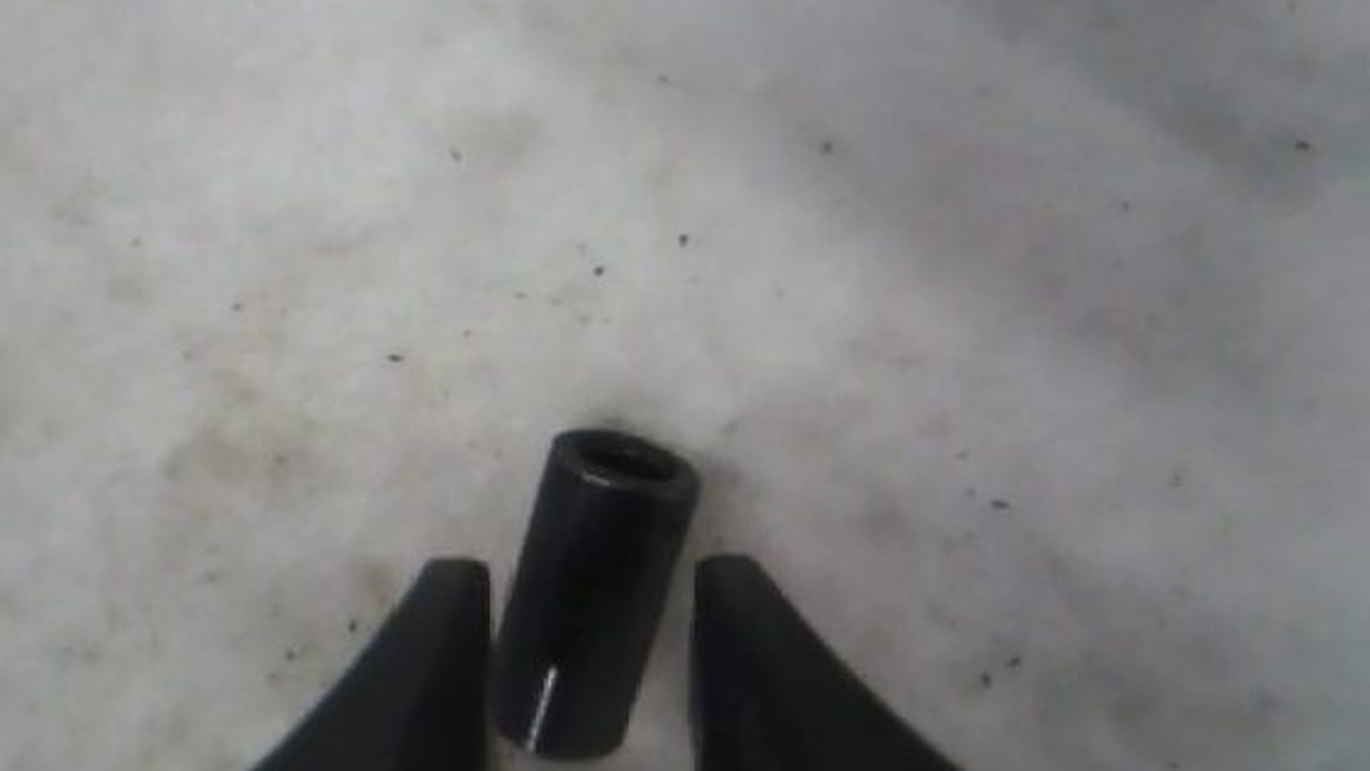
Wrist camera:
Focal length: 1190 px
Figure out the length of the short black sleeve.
~3.7cm
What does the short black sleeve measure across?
~1.7cm
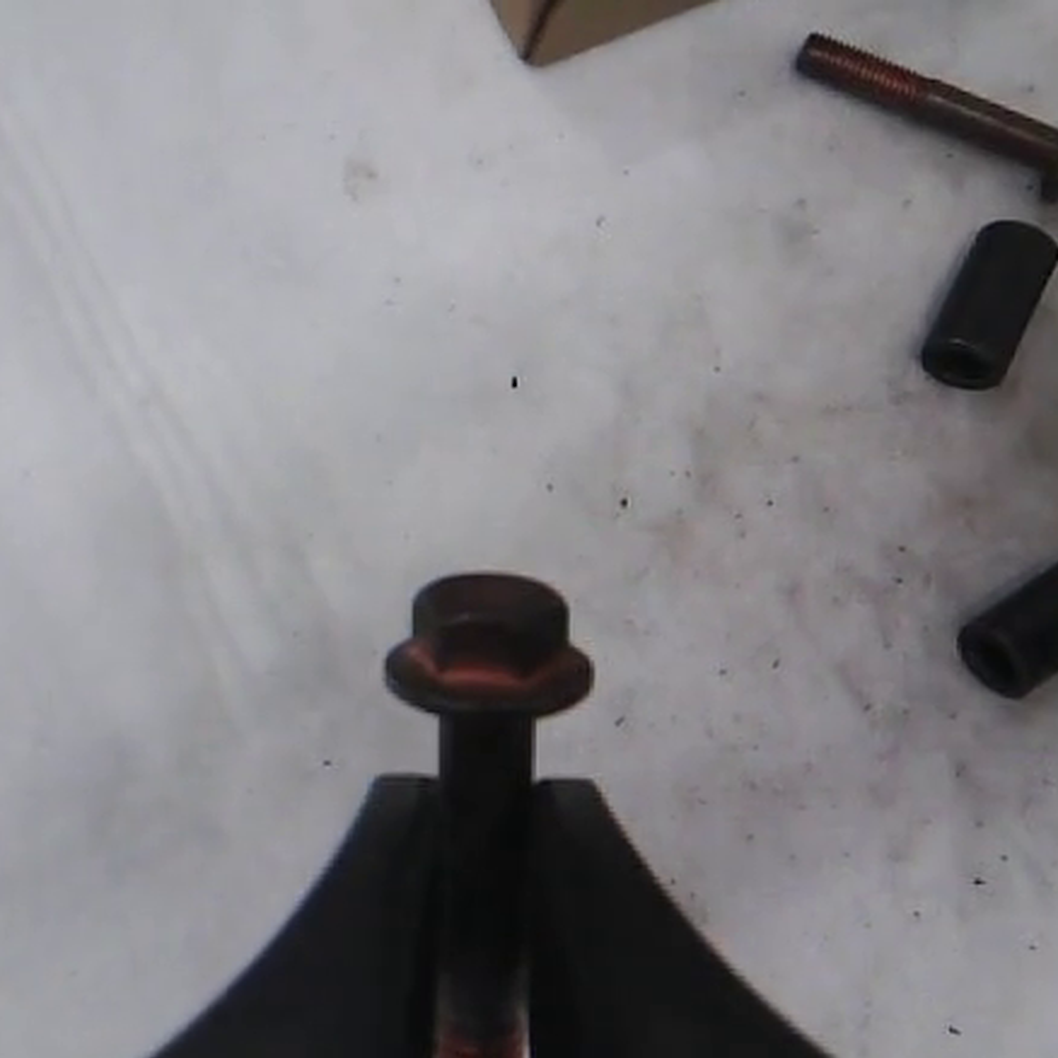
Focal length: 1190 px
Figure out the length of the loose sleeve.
~3.7cm
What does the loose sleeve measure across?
~1.8cm
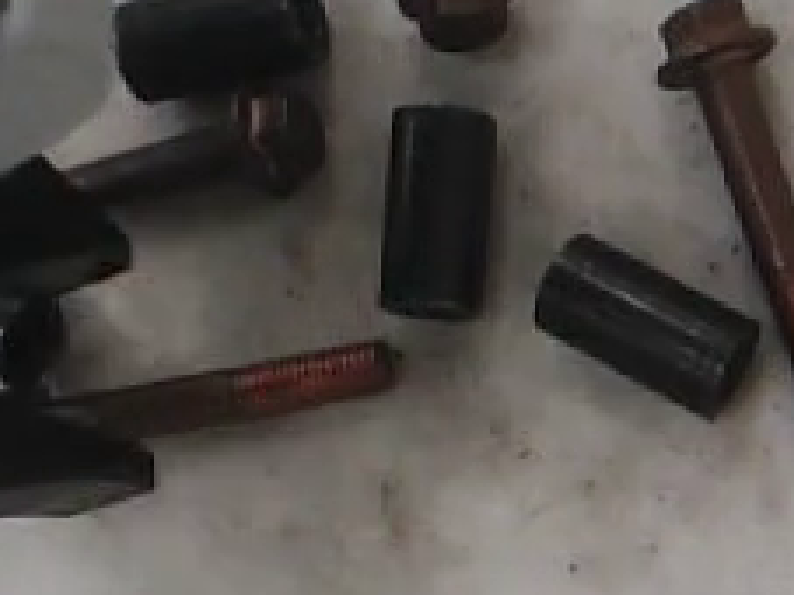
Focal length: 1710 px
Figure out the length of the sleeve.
~3.6cm
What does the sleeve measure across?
~1.7cm
